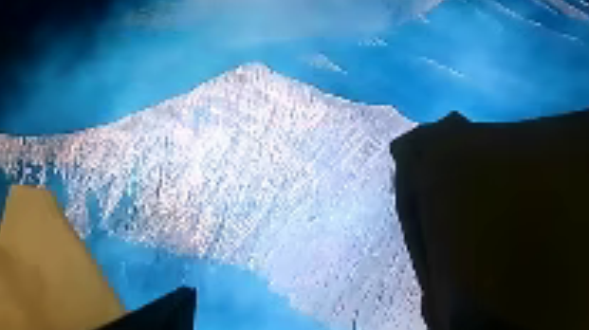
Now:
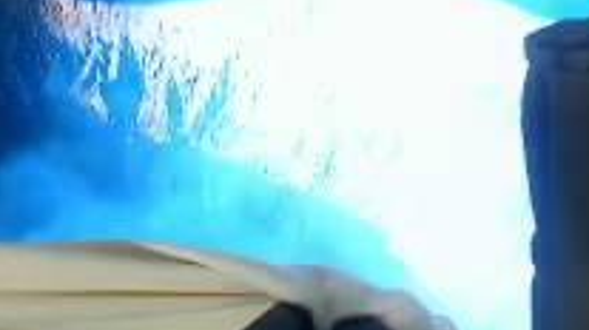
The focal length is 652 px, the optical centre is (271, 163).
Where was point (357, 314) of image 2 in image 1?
on the gripper
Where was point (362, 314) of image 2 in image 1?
on the gripper
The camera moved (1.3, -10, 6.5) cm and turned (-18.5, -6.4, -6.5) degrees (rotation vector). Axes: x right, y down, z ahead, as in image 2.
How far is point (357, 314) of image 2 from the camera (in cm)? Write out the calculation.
Same point in image 1: it moves with the camera, so can't triangulate
Estimated depth ≈ 14.2 cm
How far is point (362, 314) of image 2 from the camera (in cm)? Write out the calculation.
Same point in image 1: it moves with the camera, so can't triangulate
Estimated depth ≈ 14.1 cm
